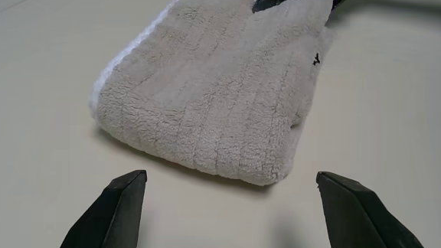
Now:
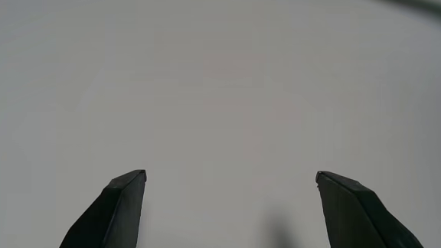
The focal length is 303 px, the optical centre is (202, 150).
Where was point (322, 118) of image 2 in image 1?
[331, 110]
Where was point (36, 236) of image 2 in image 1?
[59, 217]
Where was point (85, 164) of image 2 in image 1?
[103, 154]
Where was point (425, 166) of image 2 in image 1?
[433, 158]
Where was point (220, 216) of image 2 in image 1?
[225, 203]
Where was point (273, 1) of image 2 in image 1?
out of view
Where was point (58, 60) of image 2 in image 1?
[81, 58]
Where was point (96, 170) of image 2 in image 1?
[113, 159]
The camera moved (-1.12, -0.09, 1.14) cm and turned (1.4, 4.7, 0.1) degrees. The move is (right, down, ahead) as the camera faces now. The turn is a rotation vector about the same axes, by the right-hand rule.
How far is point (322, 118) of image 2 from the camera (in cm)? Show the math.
Match in image 1: (331, 110)
Lens distortion: small
With the camera's turn undone = (331, 110) rotated by (-1.4, -4.7, -0.1) degrees = (302, 118)
Parallax in x = 302 - 322 = -20 px
Pixels from centre = 302 - 202 = 100 px
Depth = (focal length * move right - pixels from centre * move ahead) / parallax = (303 * (-1.12) - 100 * 1.14) / (-20) = (-339.36 - 114) / (-20) = -453.36 / (-20) = 22.7 cm
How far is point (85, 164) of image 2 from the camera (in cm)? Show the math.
Match in image 1: (103, 154)
Lens distortion: small
With the camera's turn undone = (103, 154) rotated by (-1.4, -4.7, -0.1) degrees = (75, 162)
Parallax in x = 75 - 85 = -10 px
Pixels from centre = 75 - 202 = -127 px
Depth = (focal length * move right - pixels from centre * move ahead) / parallax = (303 * (-1.12) - (-127) * 1.14) / (-10) = (-339.36 - (-144.78)) / (-10) = -194.58 / (-10) = 19.5 cm
